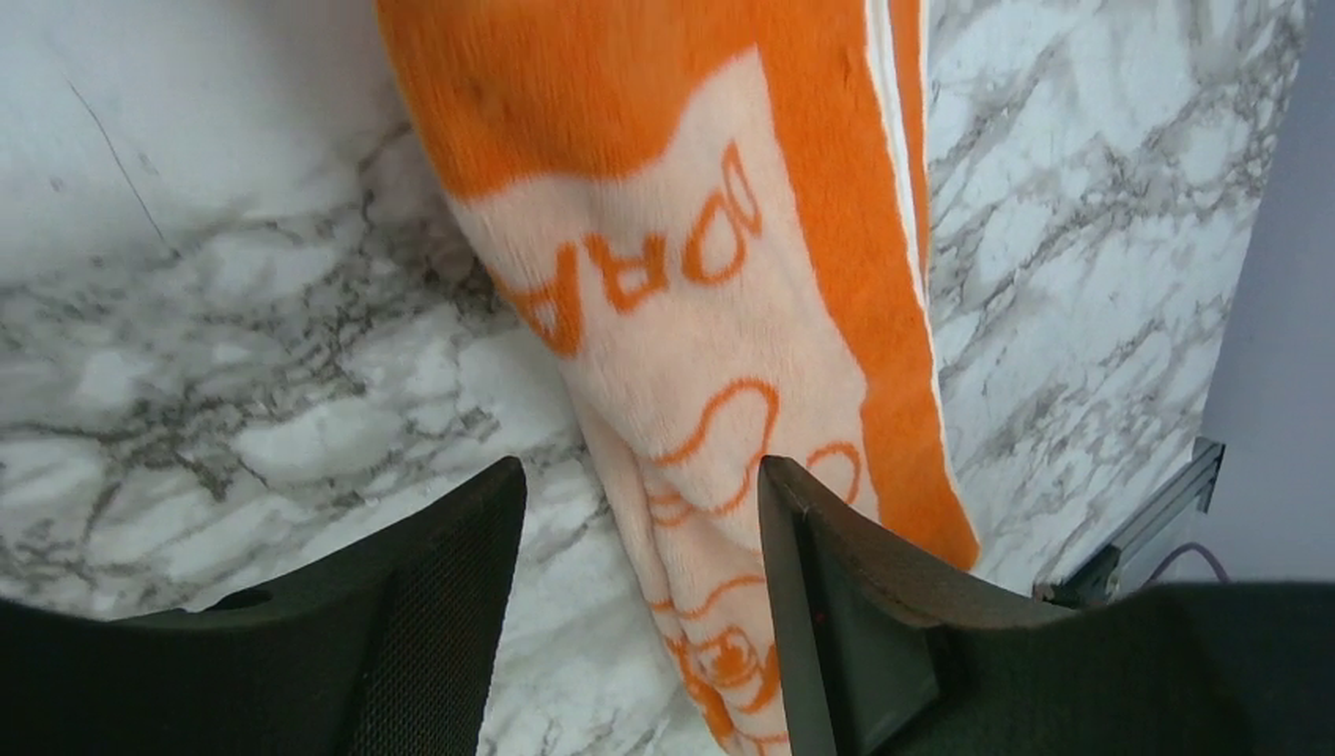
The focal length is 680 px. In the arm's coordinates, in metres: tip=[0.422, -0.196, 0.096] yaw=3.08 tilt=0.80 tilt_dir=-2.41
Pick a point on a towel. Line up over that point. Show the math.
Towel: pixel (762, 169)
Where the gripper would land: (497, 379)
Offset right in the image: about 0.064 m
Offset up in the image: about 0.060 m
Image right, in the arm's axes = (cos(yaw), sin(yaw)) = (cos(3.08), sin(3.08)) = (-0.998, 0.062)
Image up, in the arm's axes = (-sin(yaw), cos(yaw)) = (-0.062, -0.998)
Move = offset right * image right + offset up * image up = 0.064 * (-0.998, 0.062) + 0.060 * (-0.062, -0.998) = (-0.068, -0.056) m
Goal = tip + move = (0.422, -0.196) + (-0.068, -0.056) = (0.354, -0.252) m
Length of the move = sqrt((-0.068)^2 + (-0.056)^2) = 0.088 m
Lined up before the move (within 0.02 m)? 0.088 >= 0.02, so no
